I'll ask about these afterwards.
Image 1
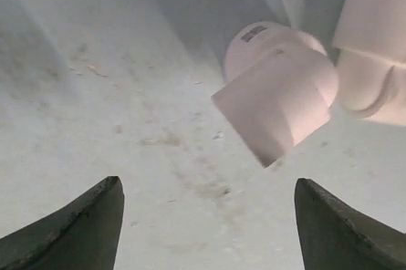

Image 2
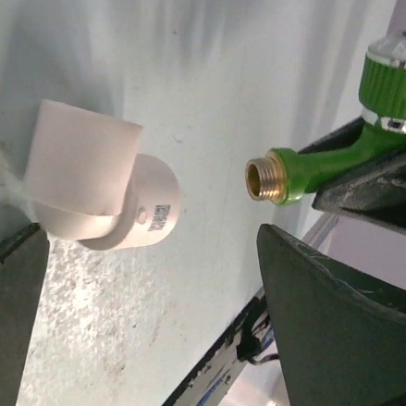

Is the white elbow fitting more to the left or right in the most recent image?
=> left
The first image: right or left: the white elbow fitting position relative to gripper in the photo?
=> right
